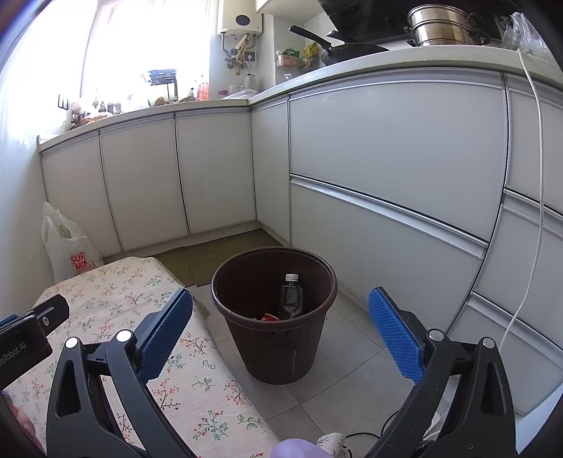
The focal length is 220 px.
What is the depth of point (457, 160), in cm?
29.6
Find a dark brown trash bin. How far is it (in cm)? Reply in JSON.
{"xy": [277, 352], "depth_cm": 37.4}
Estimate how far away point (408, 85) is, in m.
0.331
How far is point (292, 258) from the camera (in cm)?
54.5
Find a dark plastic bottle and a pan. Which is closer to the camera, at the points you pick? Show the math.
Dark plastic bottle: at (291, 299), depth ≈ 52.6 cm
Pan: at (337, 49), depth ≈ 59.7 cm
Compare the depths: 52.6 < 59.7
Closer: dark plastic bottle
